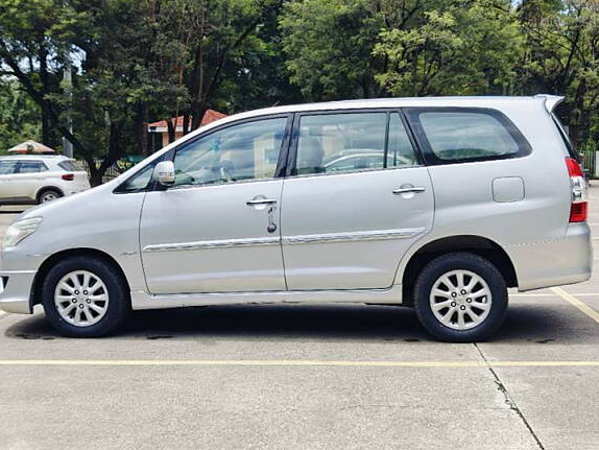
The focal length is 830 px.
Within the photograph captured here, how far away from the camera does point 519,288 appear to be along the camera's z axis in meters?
6.80

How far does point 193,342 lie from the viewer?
6912 millimetres

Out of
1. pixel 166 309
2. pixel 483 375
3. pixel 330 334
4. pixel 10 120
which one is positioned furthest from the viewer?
pixel 10 120

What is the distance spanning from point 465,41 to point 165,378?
2824 cm

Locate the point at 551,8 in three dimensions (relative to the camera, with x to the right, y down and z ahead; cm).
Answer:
(1159, -994, 3804)

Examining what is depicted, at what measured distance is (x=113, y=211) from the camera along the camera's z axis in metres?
6.90

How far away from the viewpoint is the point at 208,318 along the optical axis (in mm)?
7962

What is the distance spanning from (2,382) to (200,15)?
28444mm

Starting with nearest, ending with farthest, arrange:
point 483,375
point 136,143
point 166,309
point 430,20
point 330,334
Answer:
1. point 483,375
2. point 330,334
3. point 166,309
4. point 430,20
5. point 136,143

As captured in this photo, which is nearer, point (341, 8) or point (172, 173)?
point (172, 173)

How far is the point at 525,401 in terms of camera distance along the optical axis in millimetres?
5102

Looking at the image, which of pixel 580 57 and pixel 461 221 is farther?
pixel 580 57

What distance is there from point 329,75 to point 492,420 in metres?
30.2

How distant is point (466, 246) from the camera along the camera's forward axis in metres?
6.75

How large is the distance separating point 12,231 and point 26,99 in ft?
207

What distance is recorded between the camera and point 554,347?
6582 millimetres

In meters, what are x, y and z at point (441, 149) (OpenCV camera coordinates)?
(1.16, -0.61, 6.72)

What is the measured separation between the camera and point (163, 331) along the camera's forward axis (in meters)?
7.42

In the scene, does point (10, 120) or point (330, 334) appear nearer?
point (330, 334)

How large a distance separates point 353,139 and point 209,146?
1.22m

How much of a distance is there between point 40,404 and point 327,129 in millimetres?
3177

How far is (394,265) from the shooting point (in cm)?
668

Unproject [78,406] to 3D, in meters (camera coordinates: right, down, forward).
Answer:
(-1.36, 1.12, 5.09)
